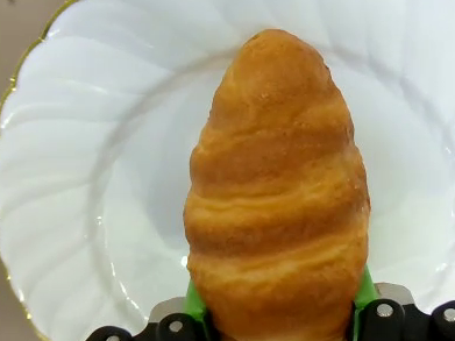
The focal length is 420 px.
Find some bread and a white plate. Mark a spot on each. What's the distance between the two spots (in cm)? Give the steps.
Bread: at (278, 207), depth ≈ 10.9 cm
White plate: at (107, 106), depth ≈ 13.3 cm
Difference in the image plane ≈ 6.1 cm
Depth difference = 13.3 - 10.9 = 2.4 cm
Total distance = √(difference in the image plane² + depth difference²) = √(6.1² + 2.4²) = 6.6 cm
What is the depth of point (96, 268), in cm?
15.2
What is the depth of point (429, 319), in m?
0.094
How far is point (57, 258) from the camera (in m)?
0.149
